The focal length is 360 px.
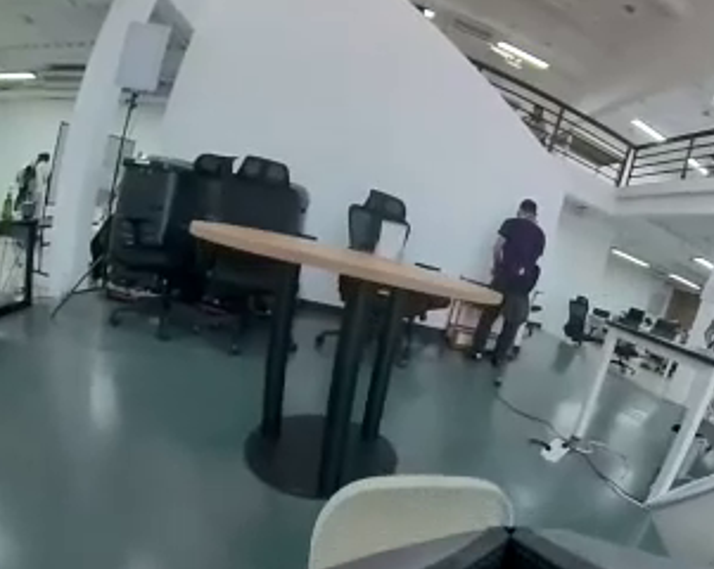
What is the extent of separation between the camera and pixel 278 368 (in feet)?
4.295

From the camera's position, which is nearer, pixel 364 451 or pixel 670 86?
pixel 364 451

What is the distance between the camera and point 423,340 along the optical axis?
10.150ft

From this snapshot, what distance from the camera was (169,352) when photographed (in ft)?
6.484

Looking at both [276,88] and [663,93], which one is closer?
[276,88]

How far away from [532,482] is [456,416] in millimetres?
598

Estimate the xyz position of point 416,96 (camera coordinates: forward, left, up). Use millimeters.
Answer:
(2909, -399, 1567)

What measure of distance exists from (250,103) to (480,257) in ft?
7.469

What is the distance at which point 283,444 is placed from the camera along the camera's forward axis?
129.1 cm

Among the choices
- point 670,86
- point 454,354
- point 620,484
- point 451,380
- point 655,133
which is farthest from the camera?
point 655,133

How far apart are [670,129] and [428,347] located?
6.093 meters

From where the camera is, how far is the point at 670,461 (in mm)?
889

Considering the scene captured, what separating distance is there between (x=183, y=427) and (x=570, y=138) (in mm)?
5138

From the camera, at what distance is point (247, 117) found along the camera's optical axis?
294.1cm

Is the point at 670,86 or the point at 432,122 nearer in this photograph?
the point at 432,122

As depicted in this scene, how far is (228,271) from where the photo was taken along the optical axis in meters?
2.222

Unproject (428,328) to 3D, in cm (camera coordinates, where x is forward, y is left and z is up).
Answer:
(326.1, -63.4, -39.4)

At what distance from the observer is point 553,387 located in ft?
7.893

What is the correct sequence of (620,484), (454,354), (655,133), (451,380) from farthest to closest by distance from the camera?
(655,133) → (454,354) → (451,380) → (620,484)

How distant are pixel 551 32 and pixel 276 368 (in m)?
6.622

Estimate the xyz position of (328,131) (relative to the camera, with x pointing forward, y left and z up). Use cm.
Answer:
(292.7, 26.3, 119.4)

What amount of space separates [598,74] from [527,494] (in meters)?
6.996

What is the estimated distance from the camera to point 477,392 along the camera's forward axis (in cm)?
209.4
